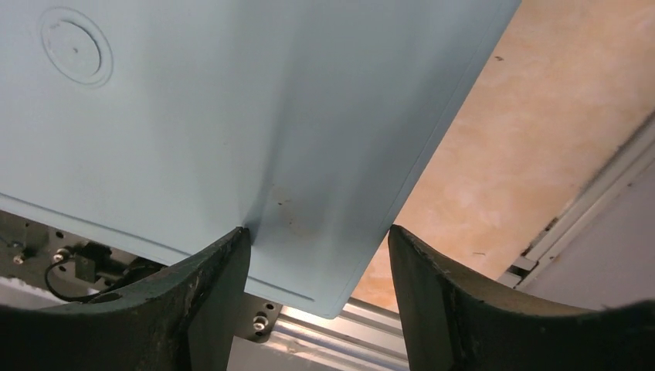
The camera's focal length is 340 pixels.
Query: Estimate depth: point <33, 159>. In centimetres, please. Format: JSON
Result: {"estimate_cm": 14.6}
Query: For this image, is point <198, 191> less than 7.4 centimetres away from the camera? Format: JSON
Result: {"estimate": false}
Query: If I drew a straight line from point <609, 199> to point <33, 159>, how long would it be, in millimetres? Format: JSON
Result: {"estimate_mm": 378}
